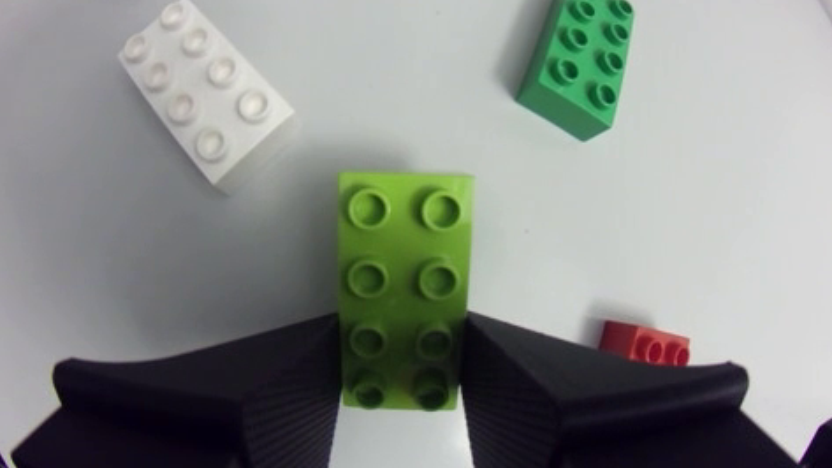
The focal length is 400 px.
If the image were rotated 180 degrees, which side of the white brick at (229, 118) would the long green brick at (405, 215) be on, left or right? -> left
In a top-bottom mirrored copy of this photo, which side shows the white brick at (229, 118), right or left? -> left
